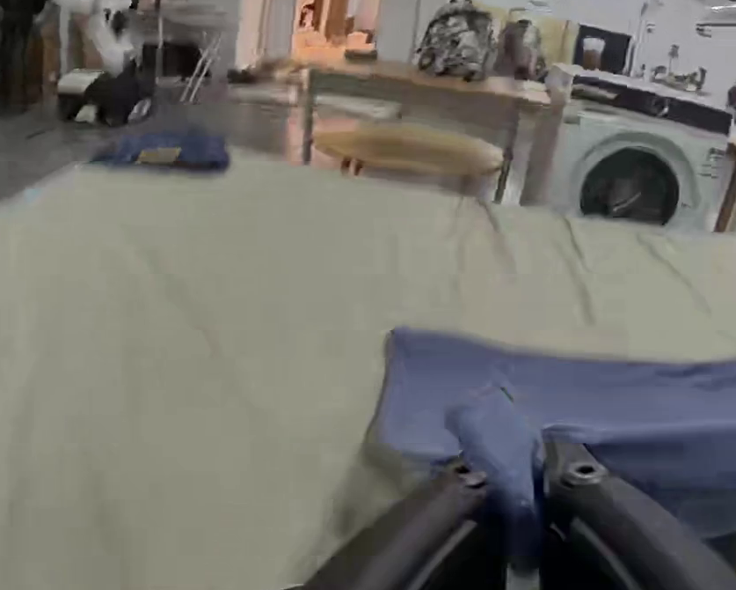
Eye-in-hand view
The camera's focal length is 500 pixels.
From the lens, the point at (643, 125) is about 131.5 cm away.
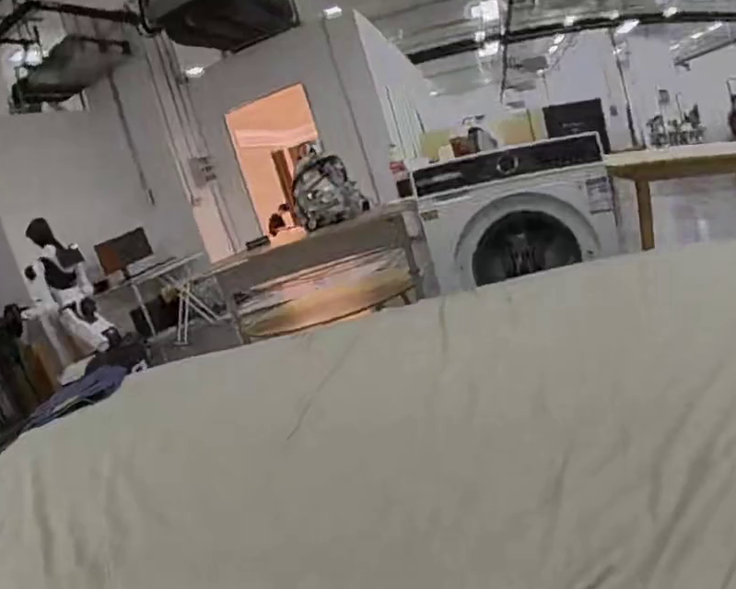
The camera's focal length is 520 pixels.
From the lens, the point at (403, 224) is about 178.1 cm away.
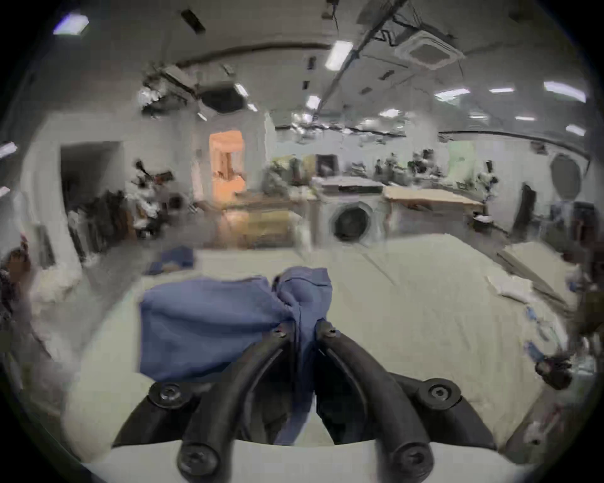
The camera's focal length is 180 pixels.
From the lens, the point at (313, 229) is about 159.0 cm away.
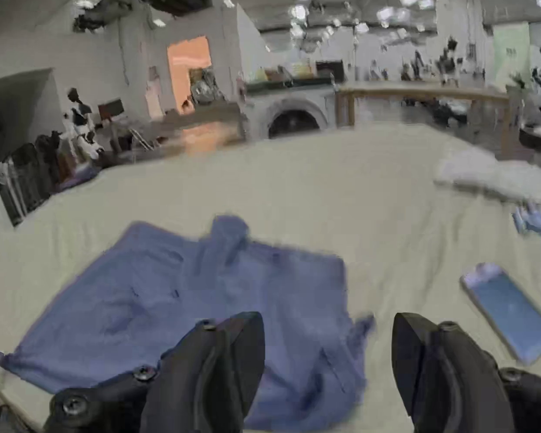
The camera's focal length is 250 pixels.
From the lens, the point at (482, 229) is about 32.4 cm away.
